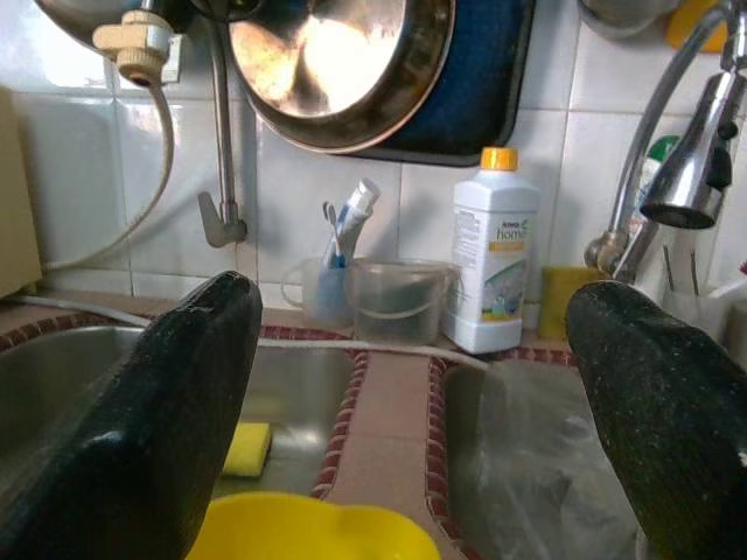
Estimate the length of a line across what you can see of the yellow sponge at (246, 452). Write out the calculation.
Real size ≈ 6.1 cm
Endpoints: (240, 475), (255, 424)
Apparent size = √((255 - 240)² + (475 - 424)²) = 53 px
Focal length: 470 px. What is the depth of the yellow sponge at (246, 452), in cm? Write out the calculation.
Distance = focal length × real size / apparent size = 470 × 6.1 / 53 = 54.1 cm
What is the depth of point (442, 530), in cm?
27.1
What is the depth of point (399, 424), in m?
0.378
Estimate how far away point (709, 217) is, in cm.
32.4
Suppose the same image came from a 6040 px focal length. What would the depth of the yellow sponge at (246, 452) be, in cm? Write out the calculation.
Distance = focal length × real size / apparent size = 6040 × 6.1 / 53 = 695.2 cm
